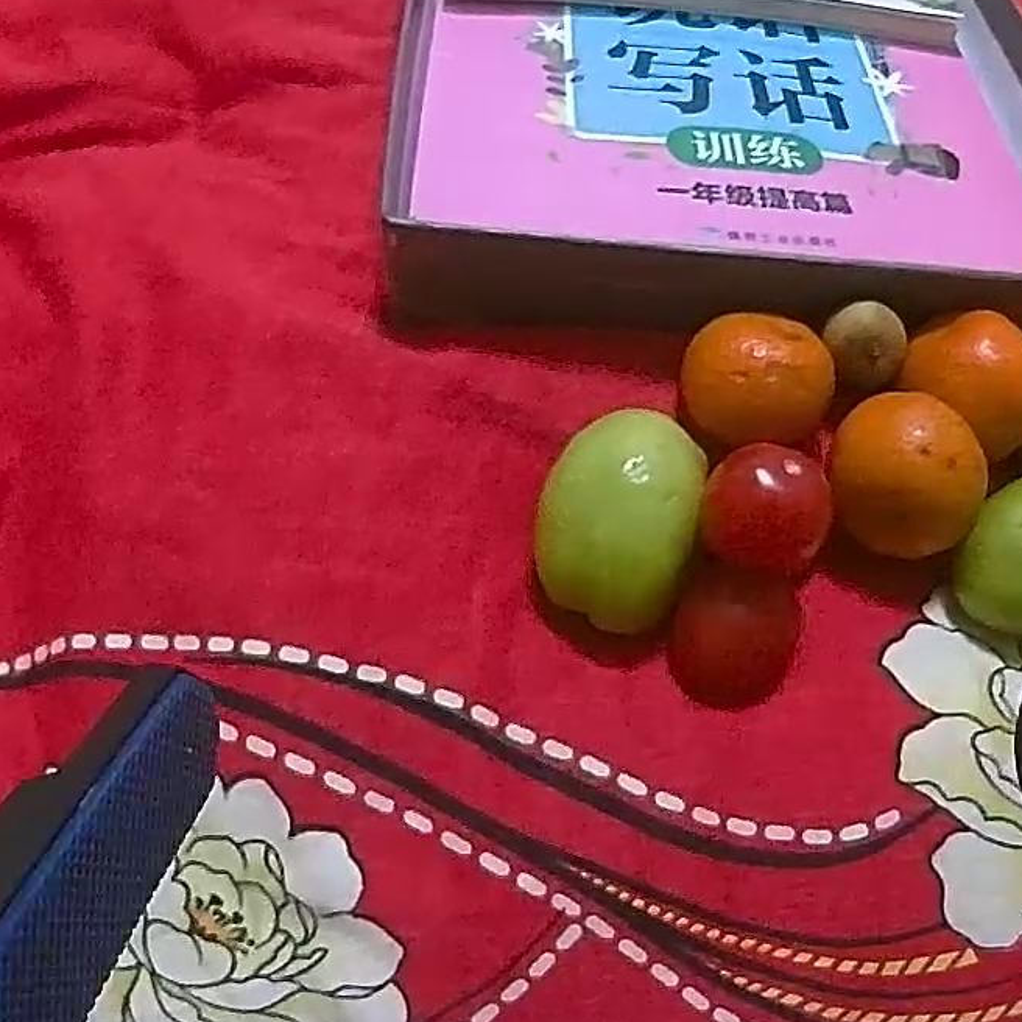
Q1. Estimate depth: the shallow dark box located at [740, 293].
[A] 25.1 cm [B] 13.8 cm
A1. A

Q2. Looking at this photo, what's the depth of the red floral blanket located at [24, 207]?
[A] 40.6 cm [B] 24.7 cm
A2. B

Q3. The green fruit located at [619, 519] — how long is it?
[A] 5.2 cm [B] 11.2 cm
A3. A

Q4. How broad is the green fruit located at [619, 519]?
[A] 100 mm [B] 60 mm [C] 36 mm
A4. C

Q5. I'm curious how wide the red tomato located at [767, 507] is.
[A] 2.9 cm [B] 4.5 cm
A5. A

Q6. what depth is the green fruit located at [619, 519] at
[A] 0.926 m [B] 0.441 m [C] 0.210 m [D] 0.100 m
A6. C

